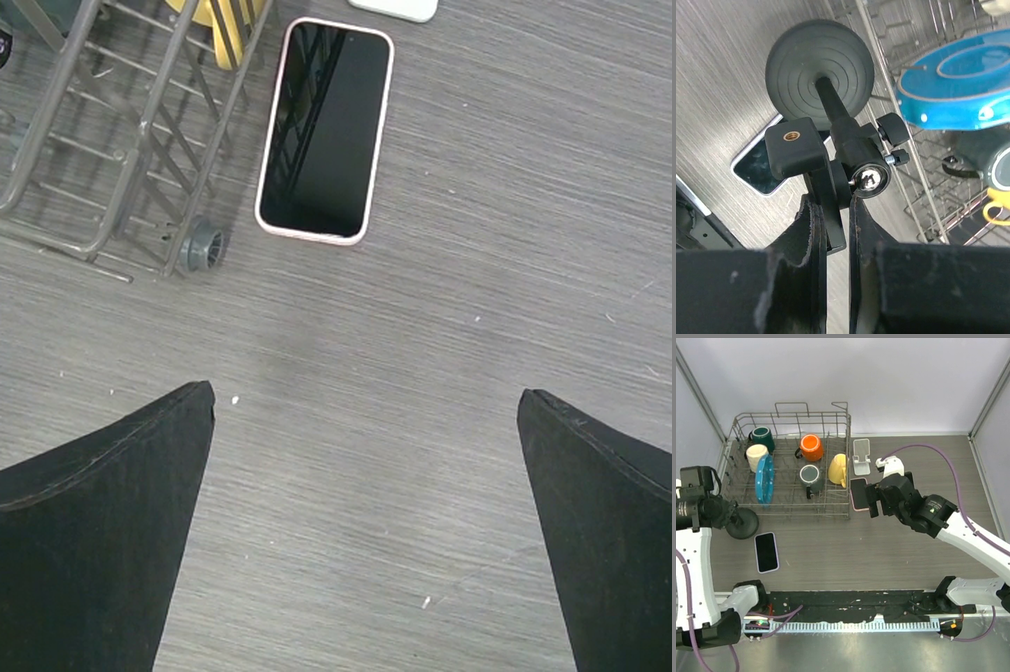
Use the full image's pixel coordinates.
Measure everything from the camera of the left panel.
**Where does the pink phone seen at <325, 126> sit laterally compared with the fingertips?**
31 millimetres left

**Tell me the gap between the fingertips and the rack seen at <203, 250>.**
around 217 millimetres

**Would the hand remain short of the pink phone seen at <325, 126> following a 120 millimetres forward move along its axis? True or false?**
true

